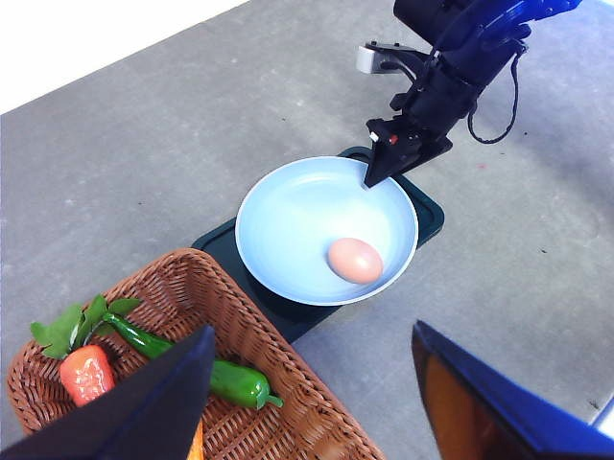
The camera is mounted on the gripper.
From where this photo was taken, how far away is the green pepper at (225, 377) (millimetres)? The camera depth at the green pepper at (225, 377) is 380 millimetres.
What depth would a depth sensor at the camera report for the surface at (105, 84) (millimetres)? The distance from the camera to the surface at (105, 84) is 690 millimetres.
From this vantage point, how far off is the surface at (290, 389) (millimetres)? In camera coordinates, the surface at (290, 389) has a depth of 371 millimetres.
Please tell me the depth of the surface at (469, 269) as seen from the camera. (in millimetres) From the viewpoint of this photo, the surface at (469, 269) is 487 millimetres away.
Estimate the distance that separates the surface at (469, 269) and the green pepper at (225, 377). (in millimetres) The straight-line distance between the surface at (469, 269) and the green pepper at (225, 377) is 283 millimetres.
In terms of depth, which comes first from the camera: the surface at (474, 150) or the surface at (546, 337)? Between the surface at (474, 150) and the surface at (546, 337), the lens is nearest to the surface at (546, 337).
